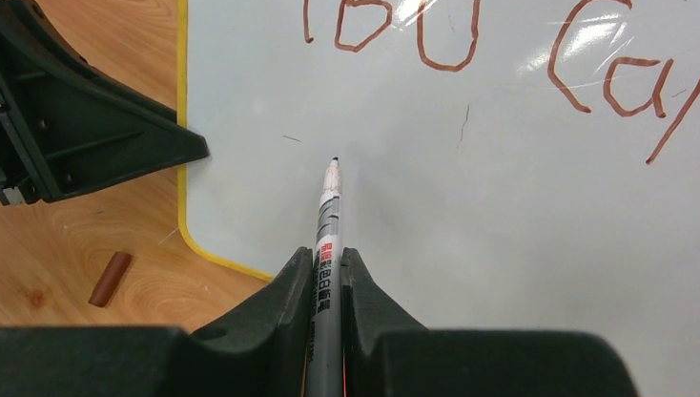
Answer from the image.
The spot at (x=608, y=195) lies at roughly 20.3 centimetres from the camera.
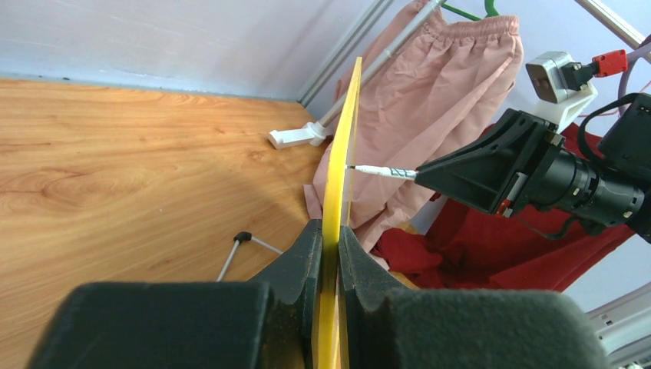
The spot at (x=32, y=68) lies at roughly 38.6 centimetres from the camera.
